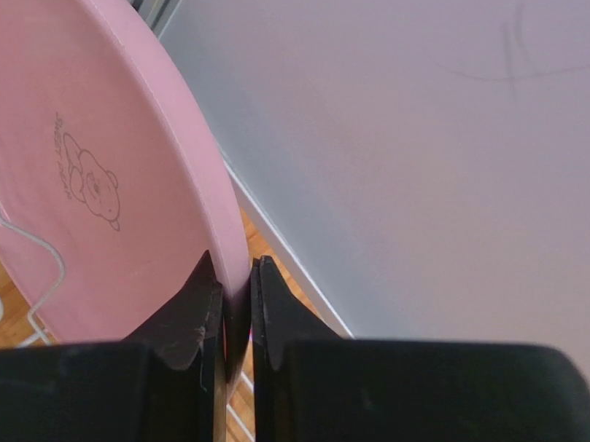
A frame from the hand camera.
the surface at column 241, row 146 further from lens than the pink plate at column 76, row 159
Yes
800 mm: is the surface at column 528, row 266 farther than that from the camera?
No
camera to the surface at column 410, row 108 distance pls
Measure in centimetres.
30.4 cm
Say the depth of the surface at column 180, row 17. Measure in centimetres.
36.9 cm
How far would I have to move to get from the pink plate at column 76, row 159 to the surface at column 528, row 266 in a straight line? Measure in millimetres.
275 mm
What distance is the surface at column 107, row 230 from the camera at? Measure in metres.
0.175 m
